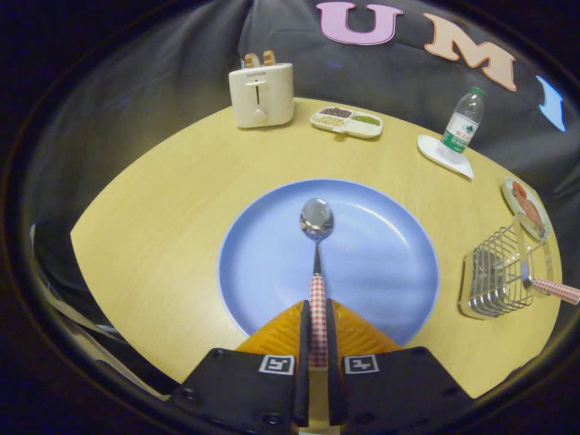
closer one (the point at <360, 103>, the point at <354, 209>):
The point at <354, 209>
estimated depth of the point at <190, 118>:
69.0 cm
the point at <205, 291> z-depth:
18.6 cm
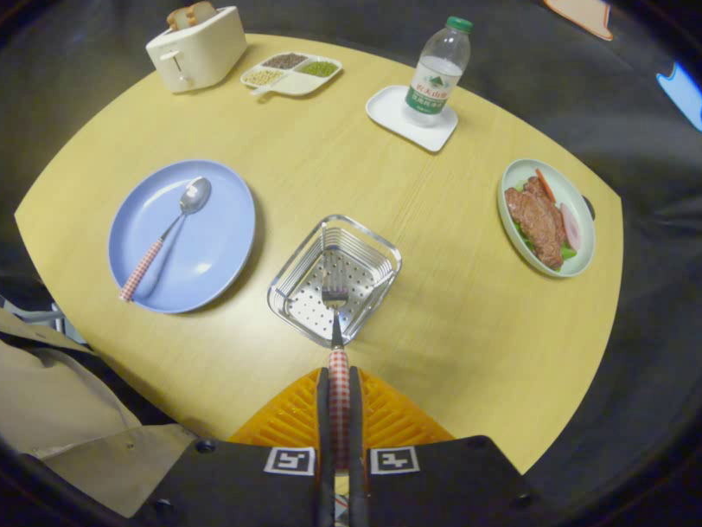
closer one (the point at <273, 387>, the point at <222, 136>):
The point at <273, 387>
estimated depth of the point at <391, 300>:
31.7 cm
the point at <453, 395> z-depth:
29.0 cm
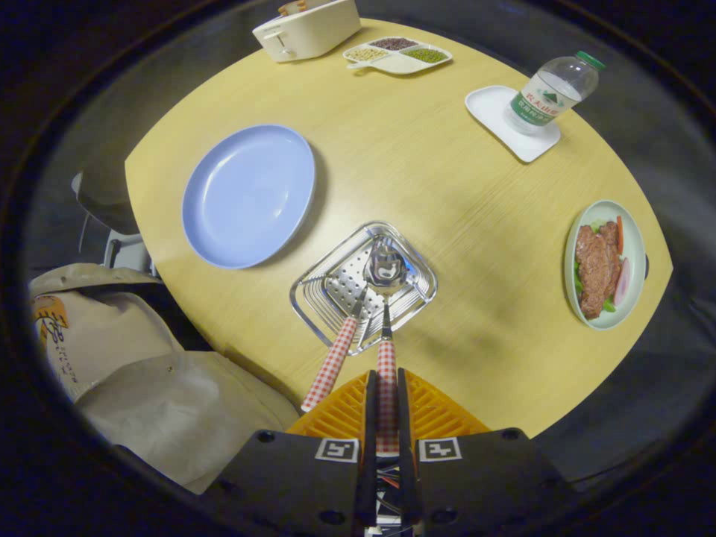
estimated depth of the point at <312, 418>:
8.3 cm
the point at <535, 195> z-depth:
23.8 cm
